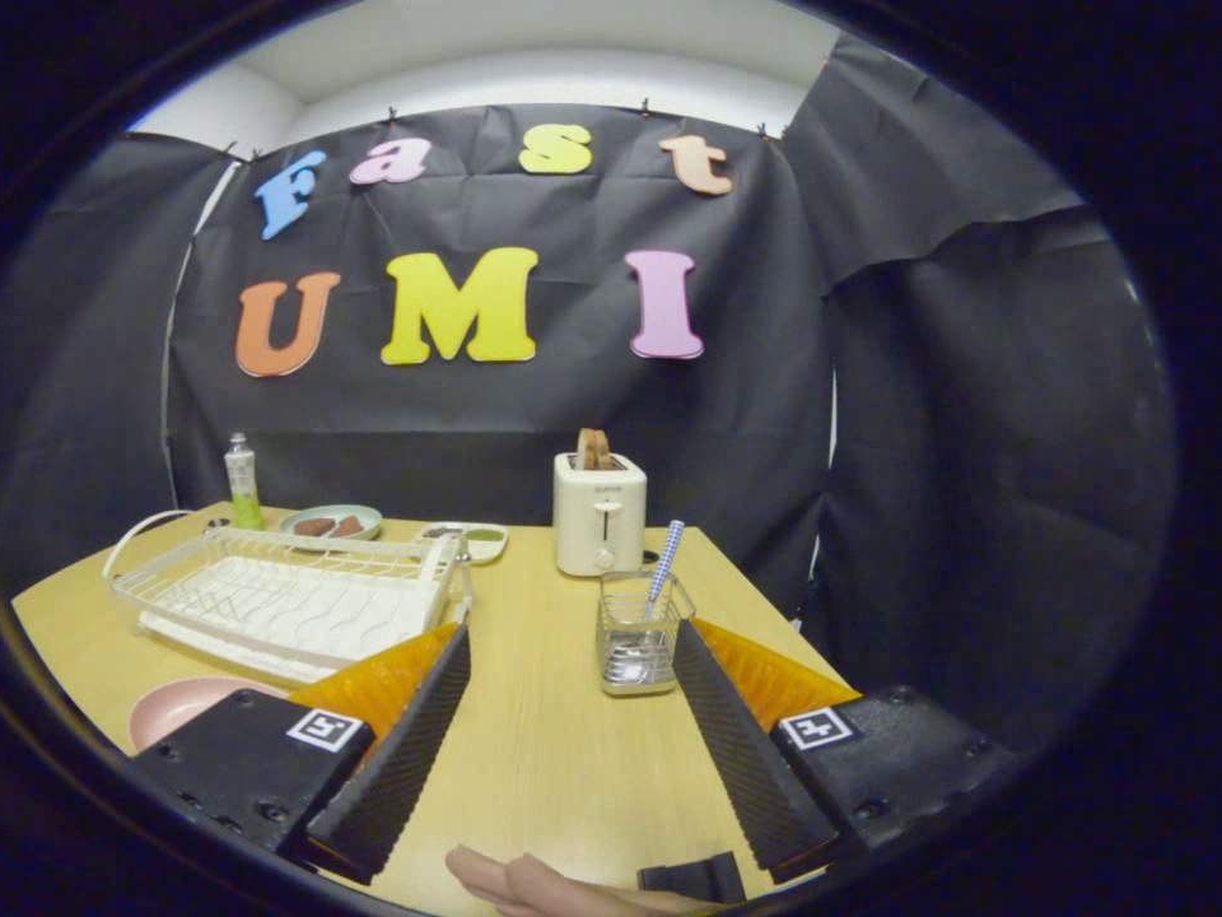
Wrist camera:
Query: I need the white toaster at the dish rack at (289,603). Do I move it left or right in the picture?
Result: Left.
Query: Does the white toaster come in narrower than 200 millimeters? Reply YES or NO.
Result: YES.
